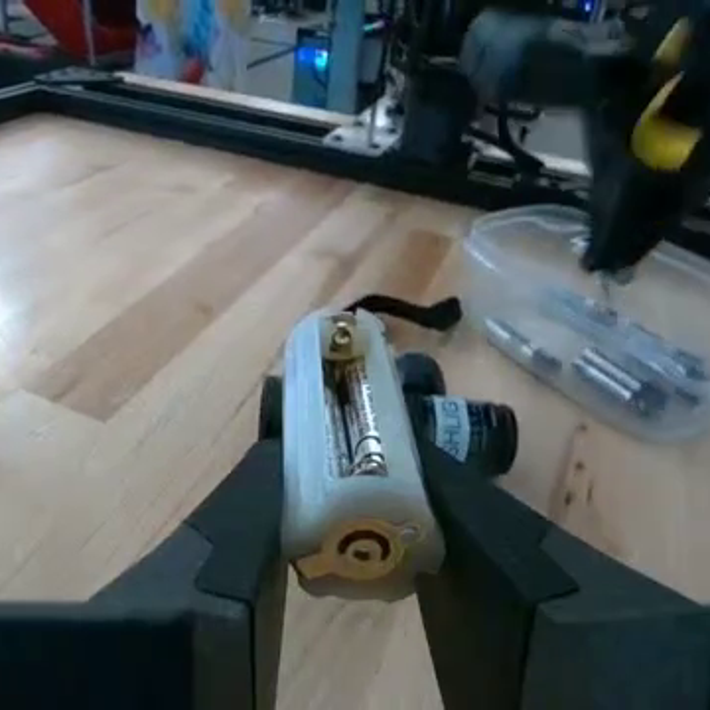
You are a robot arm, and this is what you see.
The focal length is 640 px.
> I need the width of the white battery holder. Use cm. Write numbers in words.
two centimetres
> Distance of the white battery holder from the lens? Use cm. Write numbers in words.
nine centimetres
